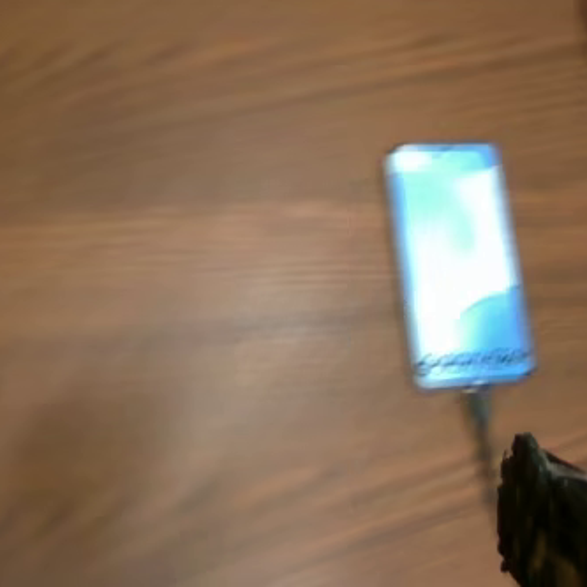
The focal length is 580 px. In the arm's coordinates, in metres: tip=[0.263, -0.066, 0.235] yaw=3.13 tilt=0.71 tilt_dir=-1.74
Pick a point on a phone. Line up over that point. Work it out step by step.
Phone: at (452, 226)
Where the gripper would land: (176, 431)
Gap right in the image ≈ 0.178 m
Gap up in the image ≈ 0.132 m
Image right, in the arm's axes = (cos(yaw), sin(yaw)) = (cos(3.13), sin(3.13)) = (-1.000, 0.012)
Image up, in the arm's axes = (-sin(yaw), cos(yaw)) = (-0.012, -1.000)
Move = gap right × image right + gap up × image up = 0.178 × (-1.000, 0.012) + 0.132 × (-0.012, -1.000) = (-0.180, -0.130) m
Goal = tip + move = (0.263, -0.066) + (-0.180, -0.130) = (0.083, -0.196) m
Length of the move = √((-0.180)² + (-0.130)²) = 0.222 m
Already lined up (within 0.02 m)? 0.222 ≥ 0.02, so no
